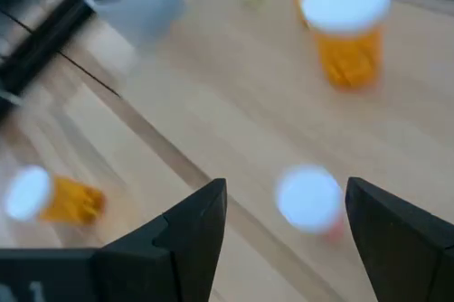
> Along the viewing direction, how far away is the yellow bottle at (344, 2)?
About 152 mm.
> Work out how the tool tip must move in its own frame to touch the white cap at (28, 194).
Left: 205 mm, down: 71 mm and forward: 114 mm.
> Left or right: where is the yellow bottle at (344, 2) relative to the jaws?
Right.
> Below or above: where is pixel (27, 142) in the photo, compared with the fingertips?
Above.
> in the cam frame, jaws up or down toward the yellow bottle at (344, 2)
Up.
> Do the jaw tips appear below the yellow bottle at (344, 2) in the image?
Yes.
